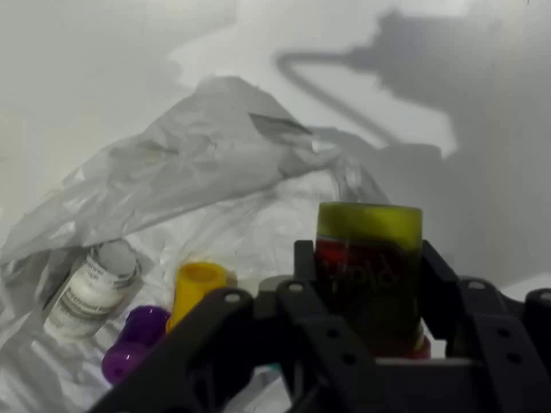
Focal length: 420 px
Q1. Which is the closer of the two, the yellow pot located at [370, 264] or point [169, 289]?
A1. The yellow pot located at [370, 264].

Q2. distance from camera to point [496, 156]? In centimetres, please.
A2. 28.4cm.

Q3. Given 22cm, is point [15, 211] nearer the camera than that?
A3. No.

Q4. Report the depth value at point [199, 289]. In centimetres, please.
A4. 30.3cm.

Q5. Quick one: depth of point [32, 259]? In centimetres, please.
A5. 25.3cm.

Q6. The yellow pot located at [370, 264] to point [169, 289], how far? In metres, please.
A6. 0.235m.

